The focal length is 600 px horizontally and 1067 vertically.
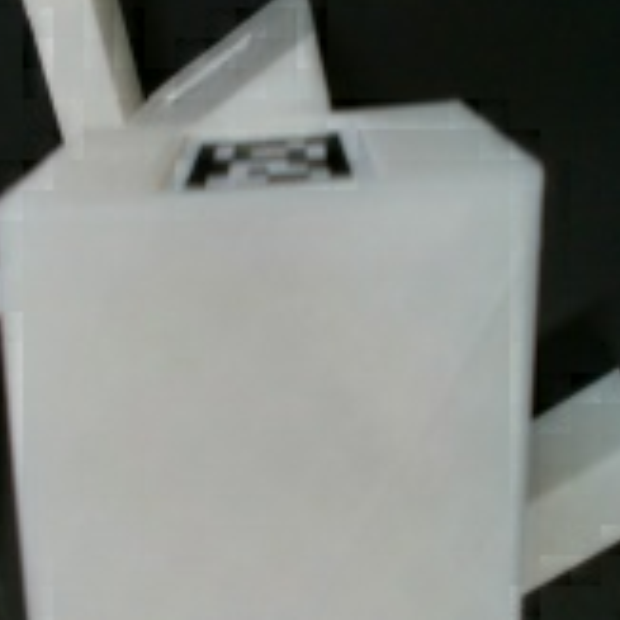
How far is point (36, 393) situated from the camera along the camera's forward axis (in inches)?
2.57

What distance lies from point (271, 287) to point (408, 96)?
17.0 cm

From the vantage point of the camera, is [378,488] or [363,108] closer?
[378,488]

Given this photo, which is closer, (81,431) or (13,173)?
(81,431)

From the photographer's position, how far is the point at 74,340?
2.54 inches

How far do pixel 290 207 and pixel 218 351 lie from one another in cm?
1.2

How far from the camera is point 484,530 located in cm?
7.1

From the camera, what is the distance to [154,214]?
0.063m

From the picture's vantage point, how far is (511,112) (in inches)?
8.96

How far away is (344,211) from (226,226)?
0.041 ft

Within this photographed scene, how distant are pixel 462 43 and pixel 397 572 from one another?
173 millimetres

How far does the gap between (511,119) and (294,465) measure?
184 mm

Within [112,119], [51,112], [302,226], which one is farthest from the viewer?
[51,112]

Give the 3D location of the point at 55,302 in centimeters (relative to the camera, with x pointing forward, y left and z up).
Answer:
(6.4, 2.8, 0.0)

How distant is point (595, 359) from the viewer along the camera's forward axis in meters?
0.246

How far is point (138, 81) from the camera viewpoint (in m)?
0.217

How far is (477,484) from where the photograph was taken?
70mm

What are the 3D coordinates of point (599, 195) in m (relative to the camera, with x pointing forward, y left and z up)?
(0.234, -0.108, 0.024)

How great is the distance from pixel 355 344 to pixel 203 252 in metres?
0.018

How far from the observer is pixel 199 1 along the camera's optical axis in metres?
0.215

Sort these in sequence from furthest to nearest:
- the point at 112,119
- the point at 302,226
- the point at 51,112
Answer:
the point at 51,112, the point at 112,119, the point at 302,226

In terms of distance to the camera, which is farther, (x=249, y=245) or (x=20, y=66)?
(x=20, y=66)

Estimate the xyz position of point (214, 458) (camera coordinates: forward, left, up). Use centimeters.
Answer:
(6.8, 1.1, -1.0)
